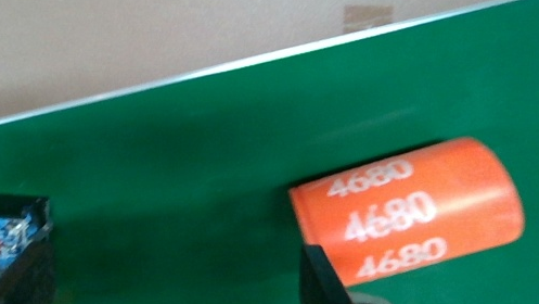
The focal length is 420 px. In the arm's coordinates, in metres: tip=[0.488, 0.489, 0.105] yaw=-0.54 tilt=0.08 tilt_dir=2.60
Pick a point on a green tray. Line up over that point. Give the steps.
Green tray: at (166, 177)
Where the gripper would land: (193, 213)
Error right in the image ≈ -0.013 m
Error up in the image ≈ 0.019 m
Image right, in the arm's axes = (cos(yaw), sin(yaw)) = (cos(-0.54), sin(-0.54)) = (0.858, -0.514)
Image up, in the arm's axes = (-sin(yaw), cos(yaw)) = (0.514, 0.858)
Move = error right × image right + error up × image up = -0.013 × (0.858, -0.514) + 0.019 × (0.514, 0.858) = (-0.001, 0.023) m
Target = tip + move = (0.488, 0.489) + (-0.001, 0.023) = (0.487, 0.512) m
Length of the move = √((-0.001)² + 0.023²) = 0.023 m
Lined up to begin with (within 0.02 m)? 0.023 ≥ 0.02, so no
